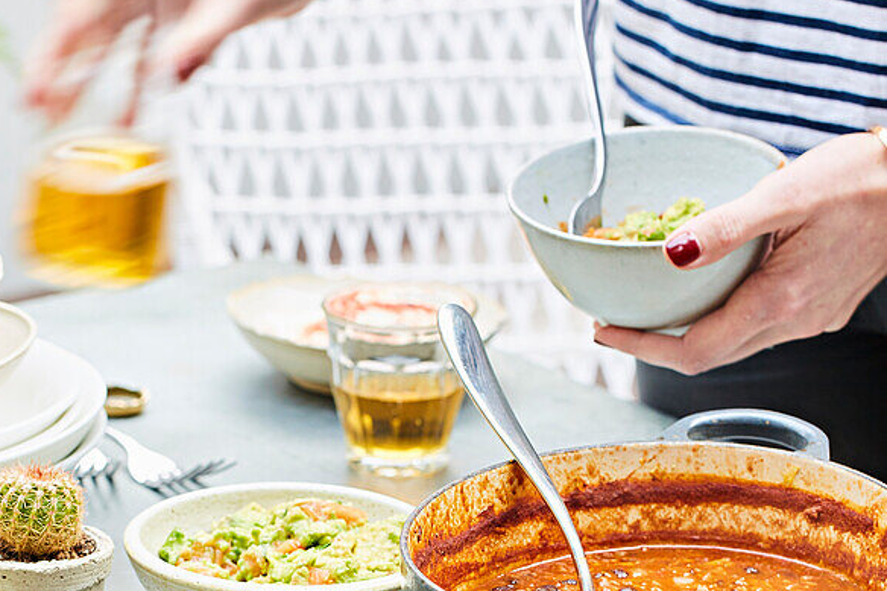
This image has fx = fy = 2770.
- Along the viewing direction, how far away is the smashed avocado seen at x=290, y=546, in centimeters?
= 155.2
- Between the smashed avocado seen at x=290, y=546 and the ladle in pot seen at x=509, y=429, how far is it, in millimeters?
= 194
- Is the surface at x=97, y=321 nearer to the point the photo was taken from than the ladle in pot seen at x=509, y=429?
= Nope.
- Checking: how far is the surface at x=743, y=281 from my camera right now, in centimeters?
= 157.8
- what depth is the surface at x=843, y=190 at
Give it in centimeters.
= 155.8
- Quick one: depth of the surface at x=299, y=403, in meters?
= 1.962
